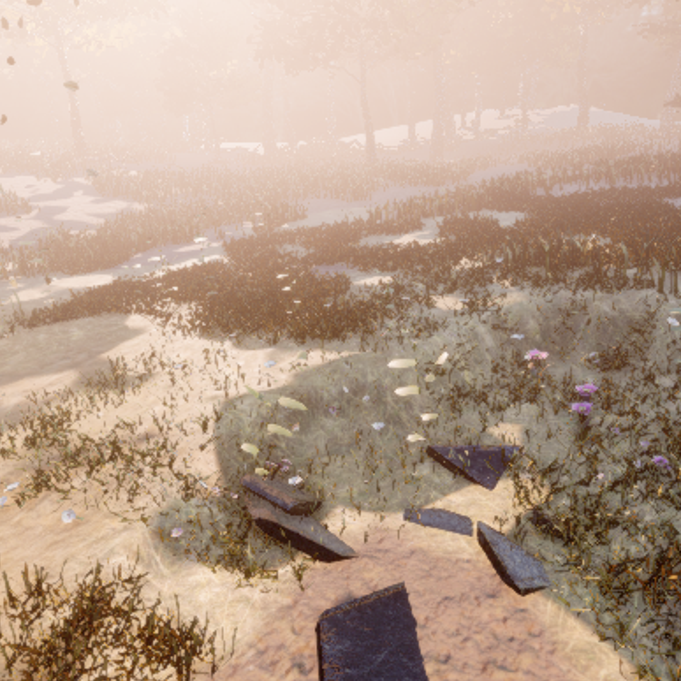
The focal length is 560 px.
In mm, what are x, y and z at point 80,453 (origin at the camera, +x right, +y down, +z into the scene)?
(-4553, 1984, 9717)

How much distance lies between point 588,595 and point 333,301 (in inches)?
398

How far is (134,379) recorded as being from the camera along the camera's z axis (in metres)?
12.7

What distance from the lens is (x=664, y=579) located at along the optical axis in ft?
20.8

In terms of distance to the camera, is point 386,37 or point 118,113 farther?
point 118,113

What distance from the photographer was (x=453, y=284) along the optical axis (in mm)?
15925

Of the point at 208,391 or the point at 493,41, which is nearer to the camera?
the point at 208,391

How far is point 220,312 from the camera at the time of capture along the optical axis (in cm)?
1525

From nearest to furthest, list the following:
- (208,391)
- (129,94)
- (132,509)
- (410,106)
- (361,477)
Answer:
1. (132,509)
2. (361,477)
3. (208,391)
4. (129,94)
5. (410,106)

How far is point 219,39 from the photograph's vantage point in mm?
55472

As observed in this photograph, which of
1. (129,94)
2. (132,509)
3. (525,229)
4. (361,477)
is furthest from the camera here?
(129,94)

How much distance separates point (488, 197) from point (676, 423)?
24.9 m

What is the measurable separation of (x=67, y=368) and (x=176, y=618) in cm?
938

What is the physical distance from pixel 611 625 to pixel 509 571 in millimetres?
1201

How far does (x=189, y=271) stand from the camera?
71.1 ft

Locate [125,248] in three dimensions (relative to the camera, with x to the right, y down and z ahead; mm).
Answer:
(-10857, -4560, 28761)

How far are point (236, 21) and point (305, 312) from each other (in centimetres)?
6343

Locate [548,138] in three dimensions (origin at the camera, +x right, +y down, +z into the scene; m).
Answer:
(24.65, -23.84, 68.63)

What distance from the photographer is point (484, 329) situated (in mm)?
13110

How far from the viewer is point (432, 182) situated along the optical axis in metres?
45.4

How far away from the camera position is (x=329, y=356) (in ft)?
38.8

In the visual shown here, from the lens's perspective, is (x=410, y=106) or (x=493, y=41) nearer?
(x=493, y=41)

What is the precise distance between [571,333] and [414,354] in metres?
4.44
